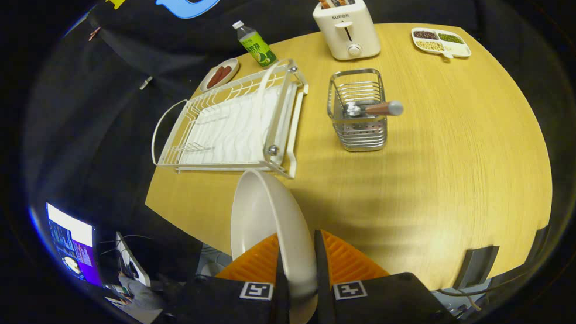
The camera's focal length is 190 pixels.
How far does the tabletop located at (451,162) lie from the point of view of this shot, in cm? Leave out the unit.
21.3

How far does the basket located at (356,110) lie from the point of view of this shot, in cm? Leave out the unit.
30.5

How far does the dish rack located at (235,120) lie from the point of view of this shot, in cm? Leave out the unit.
47.6

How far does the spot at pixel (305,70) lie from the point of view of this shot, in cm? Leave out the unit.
45.2

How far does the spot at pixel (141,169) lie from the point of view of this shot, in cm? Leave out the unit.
87.2

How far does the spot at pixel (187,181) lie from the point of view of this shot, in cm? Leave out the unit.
50.6

